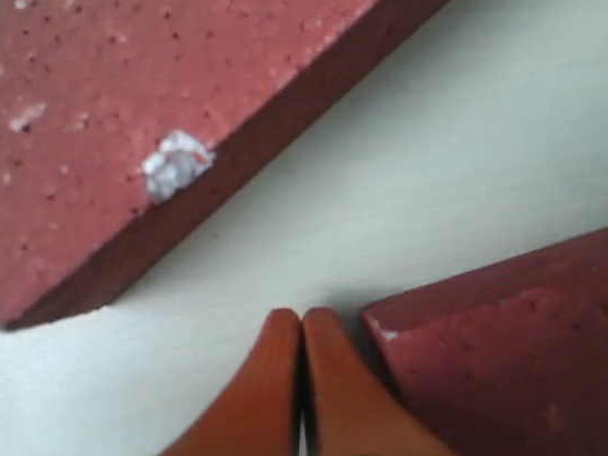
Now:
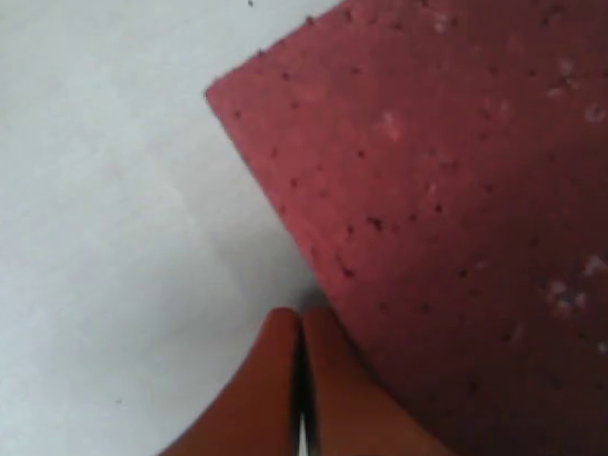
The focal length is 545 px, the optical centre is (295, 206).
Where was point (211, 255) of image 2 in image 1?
out of view
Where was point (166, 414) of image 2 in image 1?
out of view
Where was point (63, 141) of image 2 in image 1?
out of view
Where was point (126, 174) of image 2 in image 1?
out of view
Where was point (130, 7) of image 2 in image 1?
out of view
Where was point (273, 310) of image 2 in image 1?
on the gripper
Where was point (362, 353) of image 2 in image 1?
on the gripper
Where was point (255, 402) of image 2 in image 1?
on the gripper
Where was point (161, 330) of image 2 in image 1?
out of view
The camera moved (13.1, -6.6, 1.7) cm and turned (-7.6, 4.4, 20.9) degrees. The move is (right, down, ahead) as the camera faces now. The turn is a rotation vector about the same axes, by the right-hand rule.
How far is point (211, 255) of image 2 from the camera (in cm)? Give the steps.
Same point in image 1: out of view, so can't triangulate
Estimated depth ≈ 13.0 cm
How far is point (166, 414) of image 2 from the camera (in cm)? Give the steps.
Same point in image 1: out of view, so can't triangulate
Estimated depth ≈ 13.0 cm
